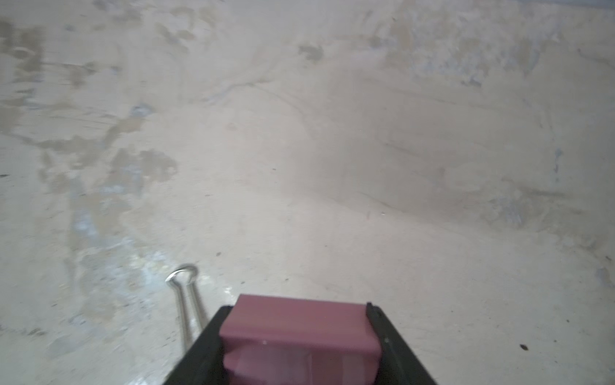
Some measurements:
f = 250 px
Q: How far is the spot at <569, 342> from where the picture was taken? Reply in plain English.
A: In camera coordinates, the spot at <569, 342> has a depth of 18.4 cm.
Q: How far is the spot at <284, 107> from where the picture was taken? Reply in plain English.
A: In camera coordinates, the spot at <284, 107> has a depth of 21.1 cm.
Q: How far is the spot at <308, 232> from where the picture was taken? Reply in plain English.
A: In camera coordinates, the spot at <308, 232> has a depth of 19.8 cm.
